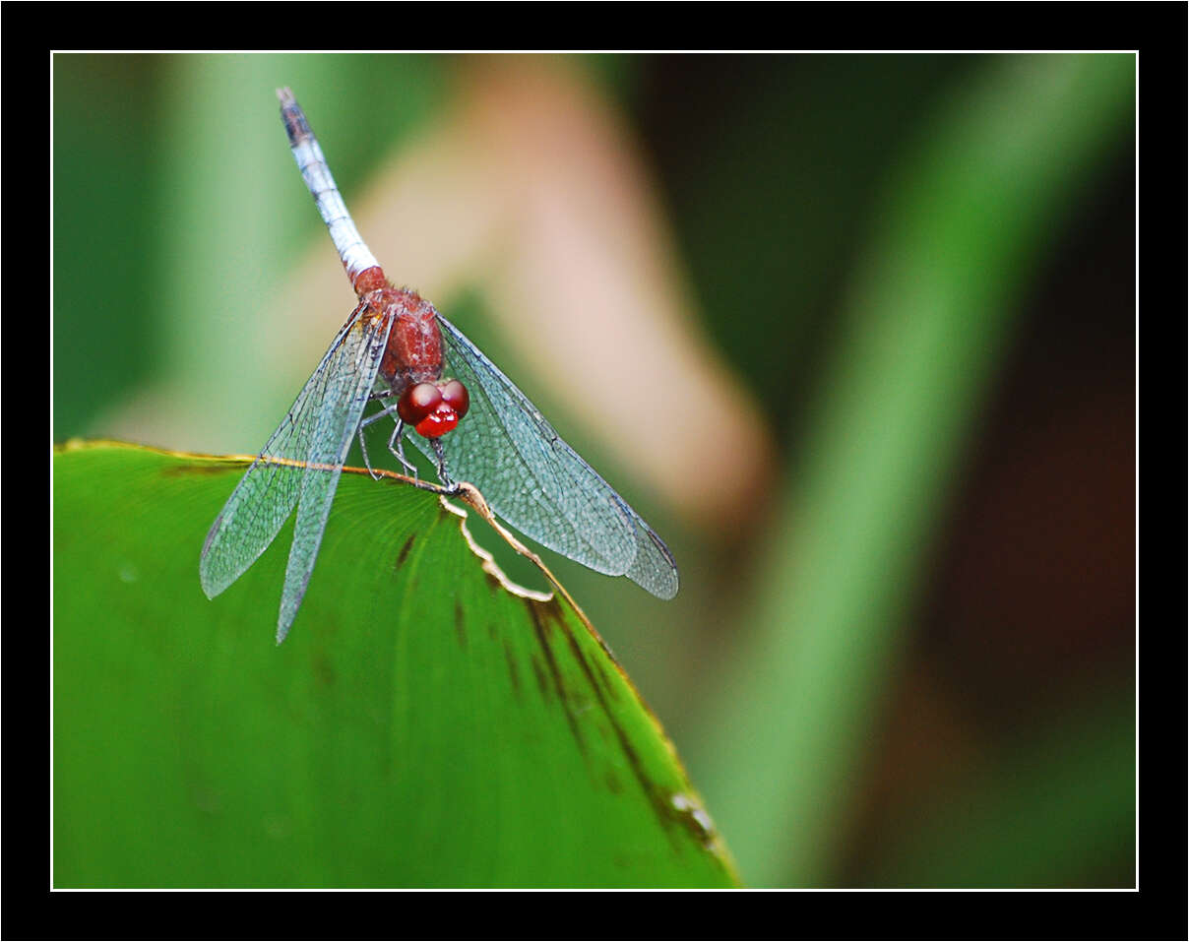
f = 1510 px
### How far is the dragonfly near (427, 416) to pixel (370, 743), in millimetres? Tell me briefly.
~33 mm

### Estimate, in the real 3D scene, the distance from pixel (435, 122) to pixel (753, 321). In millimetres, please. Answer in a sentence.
The distance is about 37 mm.

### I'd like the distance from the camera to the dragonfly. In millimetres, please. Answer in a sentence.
Its depth is about 112 mm.

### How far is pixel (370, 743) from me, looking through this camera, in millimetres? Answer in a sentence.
It's 85 mm away.

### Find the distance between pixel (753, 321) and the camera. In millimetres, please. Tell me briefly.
154 mm.

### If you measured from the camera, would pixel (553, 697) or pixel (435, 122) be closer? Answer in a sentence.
The nearer one is pixel (553, 697).

